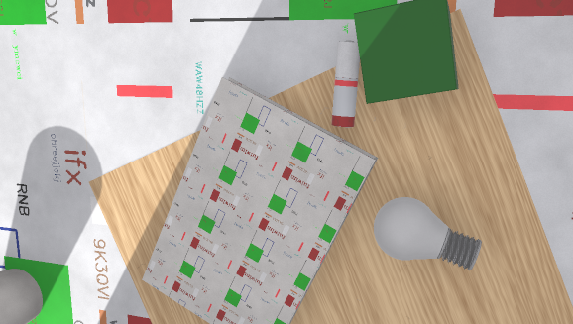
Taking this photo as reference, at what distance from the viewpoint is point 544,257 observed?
1.168 ft

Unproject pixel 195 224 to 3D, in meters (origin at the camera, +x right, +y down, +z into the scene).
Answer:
(-0.082, 0.057, 0.445)

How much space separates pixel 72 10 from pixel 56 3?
0.020m

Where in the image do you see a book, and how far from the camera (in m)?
(255, 216), 0.423 m

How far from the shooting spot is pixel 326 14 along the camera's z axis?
0.390 meters

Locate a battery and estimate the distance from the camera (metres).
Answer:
(346, 84), 0.374 metres

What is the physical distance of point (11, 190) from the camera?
0.537 meters

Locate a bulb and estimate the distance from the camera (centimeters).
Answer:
(421,234), 34.4 centimeters

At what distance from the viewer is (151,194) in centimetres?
47.4

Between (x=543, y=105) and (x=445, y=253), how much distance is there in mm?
130

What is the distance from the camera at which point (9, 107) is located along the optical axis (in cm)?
51.9

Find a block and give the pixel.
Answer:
(406,50)

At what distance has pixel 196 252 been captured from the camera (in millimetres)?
449

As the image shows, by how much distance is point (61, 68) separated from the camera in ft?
1.604

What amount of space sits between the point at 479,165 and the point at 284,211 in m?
0.163

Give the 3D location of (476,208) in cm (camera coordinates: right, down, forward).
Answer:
(15.0, 3.7, 36.9)

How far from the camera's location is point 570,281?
35.2cm
